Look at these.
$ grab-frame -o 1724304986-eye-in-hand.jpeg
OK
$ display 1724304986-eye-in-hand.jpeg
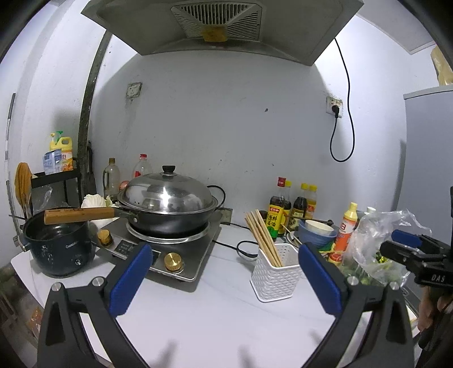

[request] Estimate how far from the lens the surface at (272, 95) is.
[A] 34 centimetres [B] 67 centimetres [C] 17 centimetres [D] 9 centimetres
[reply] B
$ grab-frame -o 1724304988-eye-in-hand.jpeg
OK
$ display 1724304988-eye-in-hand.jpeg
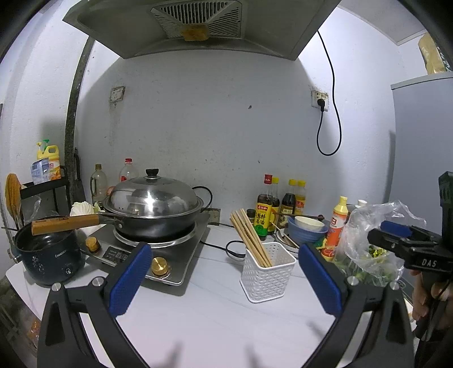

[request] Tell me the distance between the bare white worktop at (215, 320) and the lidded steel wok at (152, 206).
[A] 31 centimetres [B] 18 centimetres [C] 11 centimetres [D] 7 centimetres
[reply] A
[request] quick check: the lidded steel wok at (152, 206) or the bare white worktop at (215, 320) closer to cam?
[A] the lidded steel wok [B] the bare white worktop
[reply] B
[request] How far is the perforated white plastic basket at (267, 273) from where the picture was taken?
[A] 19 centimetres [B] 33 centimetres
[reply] B
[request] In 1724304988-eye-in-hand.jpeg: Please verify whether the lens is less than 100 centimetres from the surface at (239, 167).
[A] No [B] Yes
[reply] B
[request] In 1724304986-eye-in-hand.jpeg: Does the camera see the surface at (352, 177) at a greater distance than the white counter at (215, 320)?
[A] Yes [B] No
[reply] A
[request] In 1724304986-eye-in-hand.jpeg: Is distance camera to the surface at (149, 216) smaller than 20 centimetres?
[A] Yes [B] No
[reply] B
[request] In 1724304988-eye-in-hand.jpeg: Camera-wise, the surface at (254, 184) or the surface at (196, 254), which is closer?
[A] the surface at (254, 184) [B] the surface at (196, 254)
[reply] B
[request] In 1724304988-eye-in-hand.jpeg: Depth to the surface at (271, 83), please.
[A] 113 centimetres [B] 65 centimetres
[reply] B
